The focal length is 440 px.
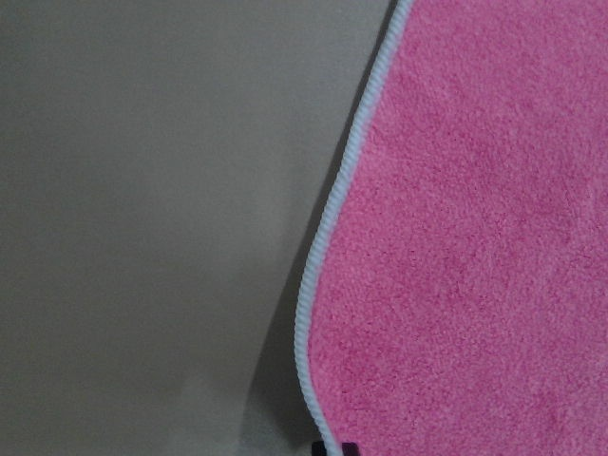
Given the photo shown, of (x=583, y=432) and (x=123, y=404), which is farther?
(x=583, y=432)

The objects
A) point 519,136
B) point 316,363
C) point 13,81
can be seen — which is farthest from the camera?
point 519,136

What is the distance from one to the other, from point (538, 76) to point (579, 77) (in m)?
0.024

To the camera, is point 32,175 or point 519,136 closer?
point 32,175

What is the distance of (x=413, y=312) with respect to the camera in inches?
6.92

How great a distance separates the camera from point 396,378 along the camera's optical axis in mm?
174

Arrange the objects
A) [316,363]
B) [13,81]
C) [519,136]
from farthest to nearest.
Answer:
[519,136], [316,363], [13,81]

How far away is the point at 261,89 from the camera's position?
159 mm

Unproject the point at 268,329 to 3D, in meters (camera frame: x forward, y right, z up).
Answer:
(0.161, -0.013, -0.036)

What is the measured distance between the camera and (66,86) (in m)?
0.140

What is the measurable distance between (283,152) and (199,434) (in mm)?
105

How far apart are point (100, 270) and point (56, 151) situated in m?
0.040

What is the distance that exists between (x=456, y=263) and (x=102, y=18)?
0.157 m

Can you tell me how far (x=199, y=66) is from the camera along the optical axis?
0.152 metres

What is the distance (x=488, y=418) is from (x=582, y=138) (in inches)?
5.17

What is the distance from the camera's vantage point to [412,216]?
0.175m

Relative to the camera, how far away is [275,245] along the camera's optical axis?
16.1 centimetres

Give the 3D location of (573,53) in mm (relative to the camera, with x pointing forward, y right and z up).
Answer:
(198, 122, 80)

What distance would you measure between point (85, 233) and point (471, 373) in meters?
0.158

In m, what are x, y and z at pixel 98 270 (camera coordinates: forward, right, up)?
(0.144, -0.067, -0.013)

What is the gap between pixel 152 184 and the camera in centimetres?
14.9

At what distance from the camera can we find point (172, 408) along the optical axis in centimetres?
15.2

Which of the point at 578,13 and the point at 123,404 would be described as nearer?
the point at 123,404
